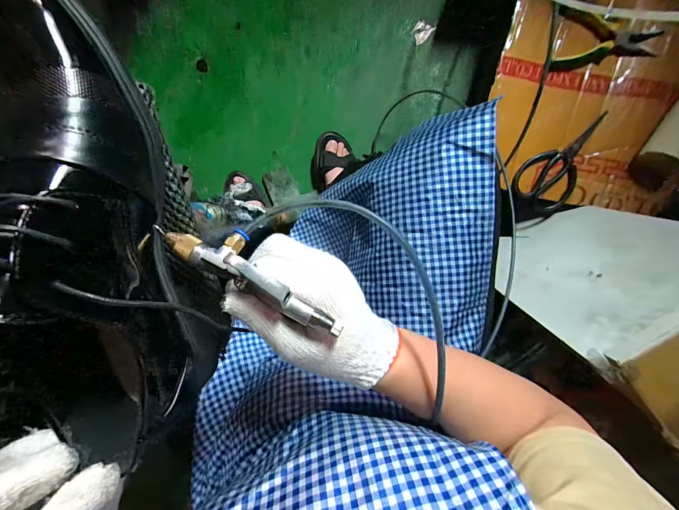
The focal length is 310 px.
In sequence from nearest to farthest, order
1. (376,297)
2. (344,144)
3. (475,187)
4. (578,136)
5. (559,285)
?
1. (475,187)
2. (376,297)
3. (559,285)
4. (578,136)
5. (344,144)

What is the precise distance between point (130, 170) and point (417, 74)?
823 millimetres

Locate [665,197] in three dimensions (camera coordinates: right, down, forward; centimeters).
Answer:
(59.0, -10.5, 55.8)

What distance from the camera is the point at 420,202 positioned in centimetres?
36.6

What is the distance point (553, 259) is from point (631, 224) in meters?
0.119

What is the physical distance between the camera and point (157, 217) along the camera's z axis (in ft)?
0.689

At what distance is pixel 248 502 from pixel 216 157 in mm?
900

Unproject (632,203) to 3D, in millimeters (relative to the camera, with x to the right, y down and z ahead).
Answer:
(566, -100, 593)

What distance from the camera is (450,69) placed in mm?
799

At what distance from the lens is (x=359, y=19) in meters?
0.804

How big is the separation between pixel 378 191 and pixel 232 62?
0.729 meters

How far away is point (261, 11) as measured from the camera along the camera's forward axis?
32.17 inches

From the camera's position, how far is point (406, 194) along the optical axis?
1.235 feet

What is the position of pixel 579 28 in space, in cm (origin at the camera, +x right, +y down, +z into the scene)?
(45.5, -42.8, 58.2)

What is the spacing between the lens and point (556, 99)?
24.60 inches

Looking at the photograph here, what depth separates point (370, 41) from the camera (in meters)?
0.821

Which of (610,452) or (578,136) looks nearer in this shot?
(610,452)

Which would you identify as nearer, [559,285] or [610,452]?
[610,452]

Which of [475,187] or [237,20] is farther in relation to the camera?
[237,20]

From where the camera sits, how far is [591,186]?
0.618 metres

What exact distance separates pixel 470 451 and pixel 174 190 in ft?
0.890

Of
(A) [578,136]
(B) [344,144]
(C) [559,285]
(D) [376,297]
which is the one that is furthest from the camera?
(B) [344,144]

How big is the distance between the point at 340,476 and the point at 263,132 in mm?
871
